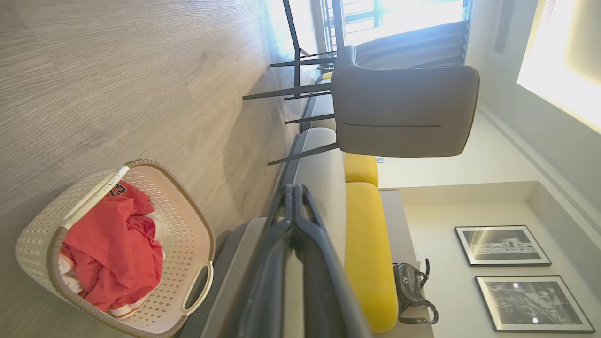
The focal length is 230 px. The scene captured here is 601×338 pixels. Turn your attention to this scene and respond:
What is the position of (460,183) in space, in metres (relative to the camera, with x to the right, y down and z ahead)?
(1.758, 0.246, 2.462)

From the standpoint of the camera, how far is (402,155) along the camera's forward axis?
107.4cm

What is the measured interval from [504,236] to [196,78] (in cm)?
302.7

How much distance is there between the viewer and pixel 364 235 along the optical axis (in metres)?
1.782

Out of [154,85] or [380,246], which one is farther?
[380,246]

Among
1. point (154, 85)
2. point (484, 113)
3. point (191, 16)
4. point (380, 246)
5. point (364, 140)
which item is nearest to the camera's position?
point (154, 85)

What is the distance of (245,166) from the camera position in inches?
41.08

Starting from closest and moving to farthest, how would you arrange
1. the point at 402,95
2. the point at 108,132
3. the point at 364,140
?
the point at 108,132, the point at 402,95, the point at 364,140

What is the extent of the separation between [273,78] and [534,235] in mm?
2931

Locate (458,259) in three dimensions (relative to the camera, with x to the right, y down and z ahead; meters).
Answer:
(1.549, 0.965, 2.176)

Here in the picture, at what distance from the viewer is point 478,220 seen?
2446mm

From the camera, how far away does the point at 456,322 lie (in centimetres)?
178.5

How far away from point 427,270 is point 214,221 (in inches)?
74.05

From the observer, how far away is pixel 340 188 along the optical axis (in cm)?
150.4

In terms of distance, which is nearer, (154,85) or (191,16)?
(154,85)

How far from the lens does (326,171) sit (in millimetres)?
1403

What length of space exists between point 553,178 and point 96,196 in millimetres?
3461

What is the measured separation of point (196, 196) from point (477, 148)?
3.335 m

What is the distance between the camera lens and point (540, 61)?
223.1 cm

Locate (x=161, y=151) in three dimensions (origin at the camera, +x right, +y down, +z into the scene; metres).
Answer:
(-0.367, -0.024, 0.608)

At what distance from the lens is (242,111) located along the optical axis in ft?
3.449

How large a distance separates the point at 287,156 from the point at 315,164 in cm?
25.6
